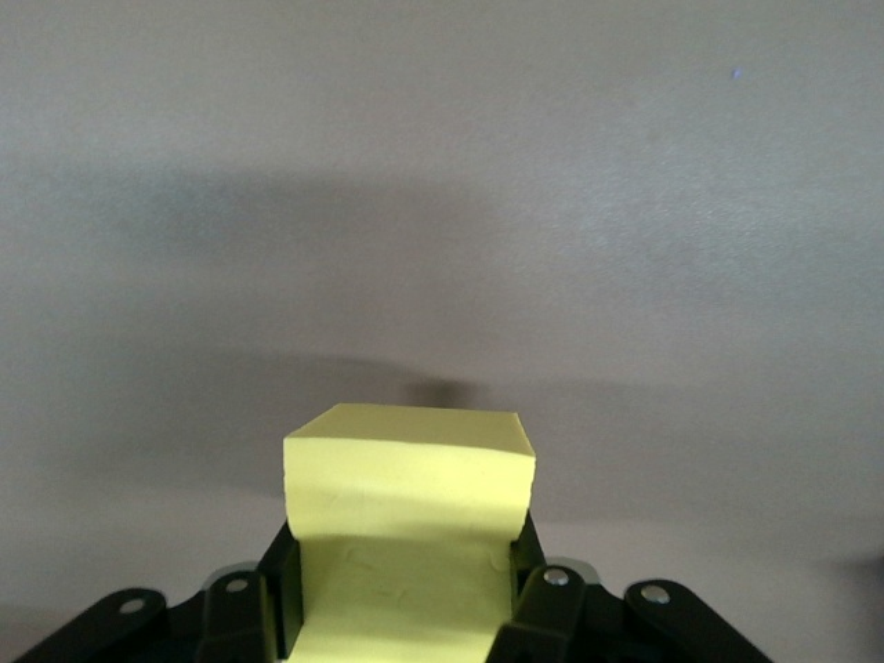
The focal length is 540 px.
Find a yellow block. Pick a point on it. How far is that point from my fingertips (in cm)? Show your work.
Where the fingertips would meet: pixel (410, 528), depth ~ 16.4 cm
Yellow block: pixel (406, 497), depth ~ 13.1 cm
Forward = object depth - fingertip depth = 13.1 - 16.4 = -3.3 cm
Right of the fingertips ~ 0.1 cm
Down from the fingertips ~ -2.0 cm
Straight-line distance = sqrt(forward**2 + right**2 + down**2) = sqrt((-3.3)**2 + 0.1**2 + (-2.0)**2) = 3.9 cm
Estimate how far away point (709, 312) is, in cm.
21.4
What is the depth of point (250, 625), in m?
0.094
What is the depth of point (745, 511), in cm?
23.3
